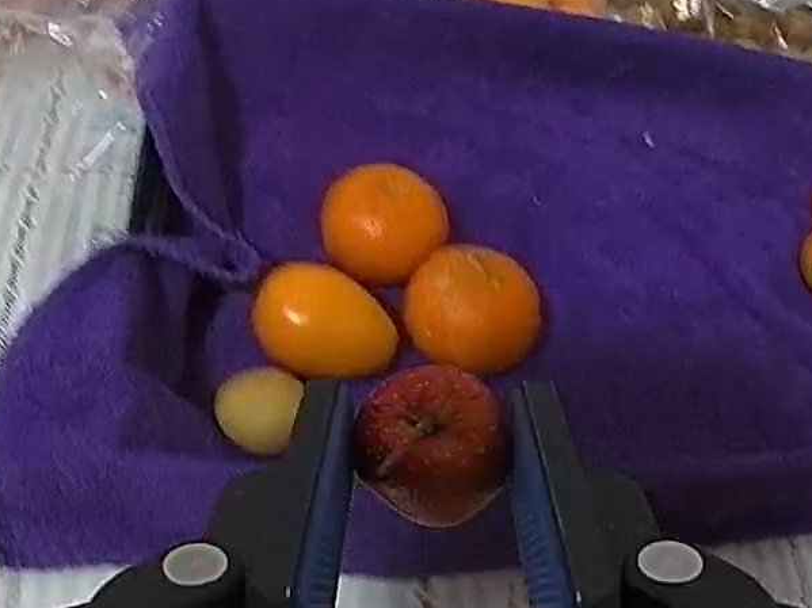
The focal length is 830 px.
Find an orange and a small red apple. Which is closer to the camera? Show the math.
Orange: pixel (467, 302), depth ≈ 24.1 cm
Small red apple: pixel (429, 442), depth ≈ 11.4 cm
Compare the depths: 11.4 < 24.1
Closer to the camera: small red apple
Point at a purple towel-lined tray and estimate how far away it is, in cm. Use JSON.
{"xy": [647, 167], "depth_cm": 34.4}
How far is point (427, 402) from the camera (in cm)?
11.8
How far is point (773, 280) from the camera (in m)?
0.315
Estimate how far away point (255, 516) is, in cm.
8.4
